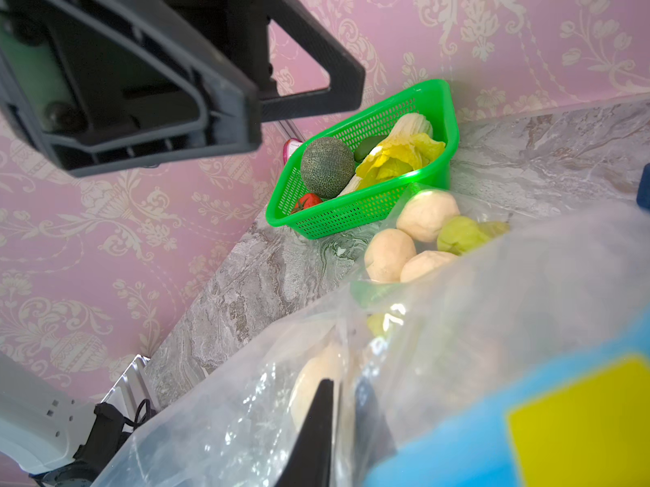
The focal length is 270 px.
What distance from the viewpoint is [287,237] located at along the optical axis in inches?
25.69

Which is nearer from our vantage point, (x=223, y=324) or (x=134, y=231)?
(x=223, y=324)

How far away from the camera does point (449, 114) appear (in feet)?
1.339

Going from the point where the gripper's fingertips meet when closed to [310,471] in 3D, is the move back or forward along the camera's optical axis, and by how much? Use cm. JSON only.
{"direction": "back", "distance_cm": 3.6}

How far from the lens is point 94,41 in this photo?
8.4 cm

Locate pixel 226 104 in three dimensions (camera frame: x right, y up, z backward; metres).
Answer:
(-0.025, 0.033, -0.072)

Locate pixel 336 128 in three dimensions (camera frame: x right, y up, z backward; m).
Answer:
(0.028, 0.248, -0.628)

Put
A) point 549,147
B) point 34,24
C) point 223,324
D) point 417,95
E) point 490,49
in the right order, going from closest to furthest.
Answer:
point 34,24, point 549,147, point 490,49, point 417,95, point 223,324

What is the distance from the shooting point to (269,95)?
141 mm

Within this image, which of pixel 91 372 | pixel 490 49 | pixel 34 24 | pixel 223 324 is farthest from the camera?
pixel 91 372

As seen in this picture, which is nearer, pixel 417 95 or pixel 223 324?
pixel 417 95

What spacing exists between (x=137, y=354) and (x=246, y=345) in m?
0.409

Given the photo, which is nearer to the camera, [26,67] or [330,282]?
[26,67]

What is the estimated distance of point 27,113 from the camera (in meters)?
0.087

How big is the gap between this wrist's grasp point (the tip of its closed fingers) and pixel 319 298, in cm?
37.6

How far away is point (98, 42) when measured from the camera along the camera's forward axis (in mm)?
85

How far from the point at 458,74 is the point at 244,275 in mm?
593

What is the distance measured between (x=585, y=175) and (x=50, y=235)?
0.937m

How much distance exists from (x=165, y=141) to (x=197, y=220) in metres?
0.747

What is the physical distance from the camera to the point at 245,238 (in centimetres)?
77.1

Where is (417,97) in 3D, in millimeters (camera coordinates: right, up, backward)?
(184, 270, -527)

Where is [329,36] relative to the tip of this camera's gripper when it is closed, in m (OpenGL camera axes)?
(-0.004, 0.125, -0.010)

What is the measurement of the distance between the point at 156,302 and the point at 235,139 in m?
0.792

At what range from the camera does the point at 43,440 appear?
332 millimetres

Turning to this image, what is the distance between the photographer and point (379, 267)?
366 millimetres

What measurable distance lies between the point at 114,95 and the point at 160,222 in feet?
2.334

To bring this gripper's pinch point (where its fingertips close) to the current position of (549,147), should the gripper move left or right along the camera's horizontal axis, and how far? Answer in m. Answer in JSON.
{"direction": "right", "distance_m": 0.334}
